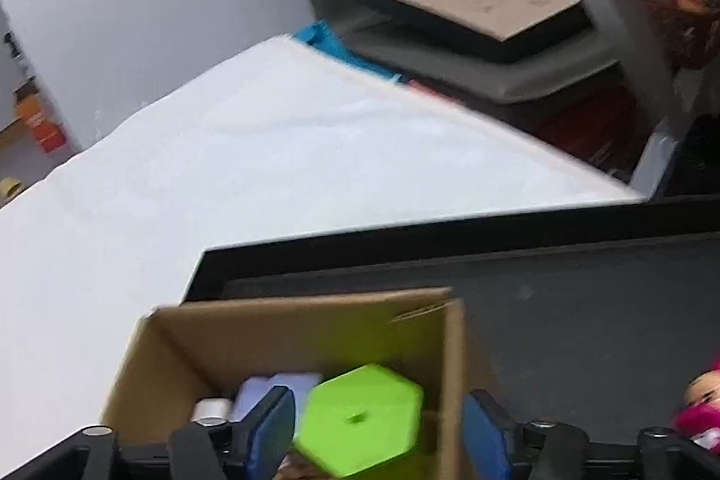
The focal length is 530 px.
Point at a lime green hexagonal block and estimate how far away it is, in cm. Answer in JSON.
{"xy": [360, 428], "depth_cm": 21.3}
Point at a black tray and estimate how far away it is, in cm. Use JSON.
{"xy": [595, 311], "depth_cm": 28.3}
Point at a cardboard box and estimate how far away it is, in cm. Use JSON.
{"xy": [192, 352], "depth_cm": 25.3}
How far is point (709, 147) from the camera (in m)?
0.598
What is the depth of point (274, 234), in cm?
40.0
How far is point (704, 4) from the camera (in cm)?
46.9
